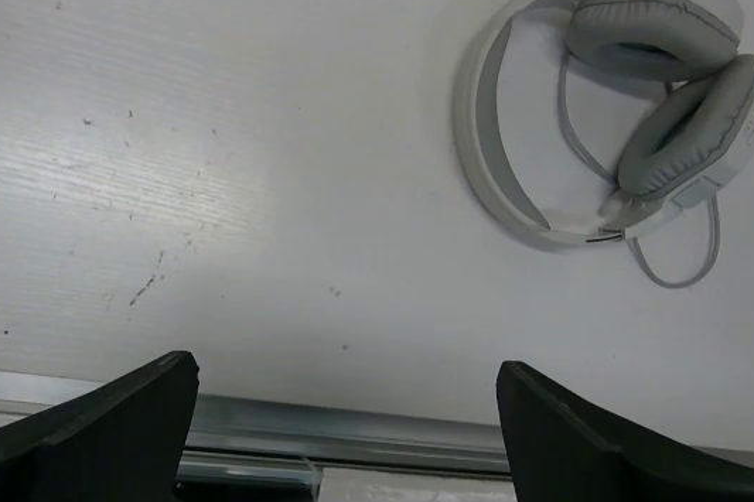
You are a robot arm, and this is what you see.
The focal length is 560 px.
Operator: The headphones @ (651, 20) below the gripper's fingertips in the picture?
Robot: no
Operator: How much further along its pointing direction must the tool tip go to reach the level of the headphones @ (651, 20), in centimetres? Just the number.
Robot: 27.2
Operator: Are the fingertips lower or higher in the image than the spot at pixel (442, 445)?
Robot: higher
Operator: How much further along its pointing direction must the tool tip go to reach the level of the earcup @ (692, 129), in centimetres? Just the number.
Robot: 24.1
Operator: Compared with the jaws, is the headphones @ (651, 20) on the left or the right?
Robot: right
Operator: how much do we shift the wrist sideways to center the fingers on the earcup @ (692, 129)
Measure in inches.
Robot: right by 8.7
